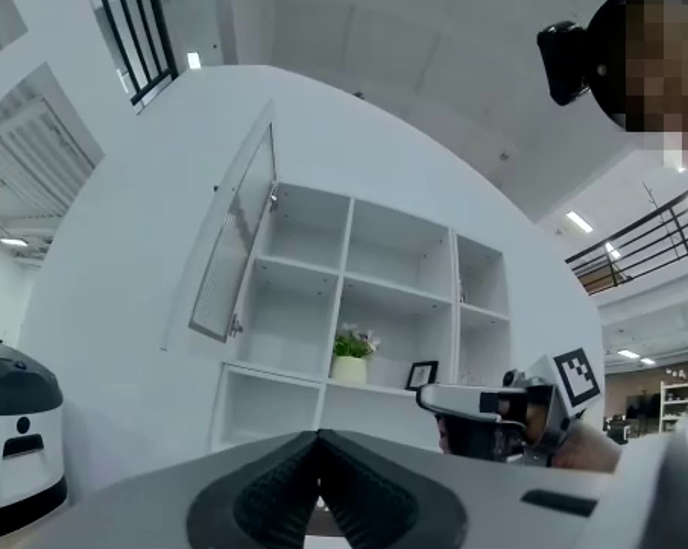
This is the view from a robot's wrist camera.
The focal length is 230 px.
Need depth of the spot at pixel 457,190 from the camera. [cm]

approx. 142.9 cm

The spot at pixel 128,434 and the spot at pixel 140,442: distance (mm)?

approx. 63 mm

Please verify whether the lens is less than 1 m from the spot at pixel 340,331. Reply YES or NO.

YES

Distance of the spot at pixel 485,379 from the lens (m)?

approx. 0.797 m

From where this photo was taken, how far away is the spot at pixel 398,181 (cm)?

approx. 130.7 cm

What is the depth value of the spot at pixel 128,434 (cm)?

approx. 50.3 cm

